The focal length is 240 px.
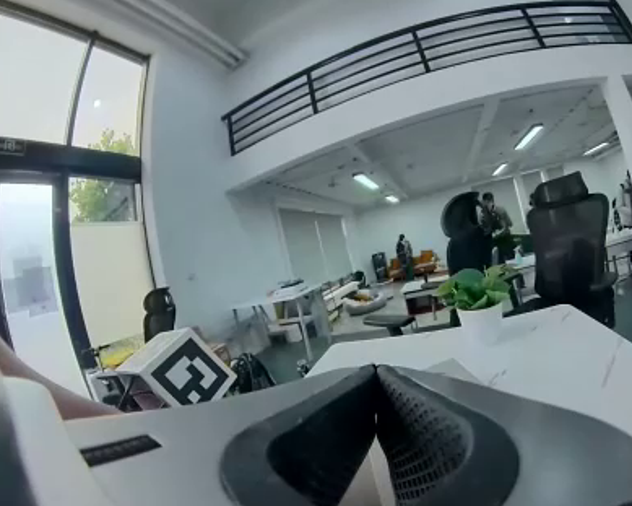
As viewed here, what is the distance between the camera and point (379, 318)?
40.17 inches

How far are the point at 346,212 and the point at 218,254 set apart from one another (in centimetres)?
369.5

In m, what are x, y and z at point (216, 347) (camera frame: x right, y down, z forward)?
(-0.949, 0.865, 2.255)

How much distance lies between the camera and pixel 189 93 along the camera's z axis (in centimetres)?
327.6

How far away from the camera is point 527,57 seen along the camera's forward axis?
62.78 inches

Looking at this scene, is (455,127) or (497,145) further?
(497,145)

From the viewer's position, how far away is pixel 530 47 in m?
1.662

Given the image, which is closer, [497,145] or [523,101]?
[523,101]

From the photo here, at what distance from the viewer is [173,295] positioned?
107.93 inches

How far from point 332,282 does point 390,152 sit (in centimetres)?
316.2

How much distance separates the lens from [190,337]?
0.741 ft

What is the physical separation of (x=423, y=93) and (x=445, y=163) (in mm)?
2644

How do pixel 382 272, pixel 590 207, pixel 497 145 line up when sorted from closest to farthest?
pixel 590 207
pixel 497 145
pixel 382 272

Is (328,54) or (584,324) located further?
(328,54)

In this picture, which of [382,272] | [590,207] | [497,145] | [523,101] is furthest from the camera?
[382,272]

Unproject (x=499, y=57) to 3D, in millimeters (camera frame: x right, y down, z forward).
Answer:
(1855, -2187, 1751)

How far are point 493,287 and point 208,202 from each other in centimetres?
359.4

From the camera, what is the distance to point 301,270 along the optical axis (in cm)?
499.2

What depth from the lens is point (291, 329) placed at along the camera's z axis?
3384 millimetres

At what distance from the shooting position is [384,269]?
5586 millimetres

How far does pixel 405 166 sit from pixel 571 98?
3146mm

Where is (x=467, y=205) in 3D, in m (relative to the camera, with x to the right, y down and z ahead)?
(0.612, -0.199, 0.872)

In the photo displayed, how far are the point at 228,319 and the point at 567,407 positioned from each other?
3.475m
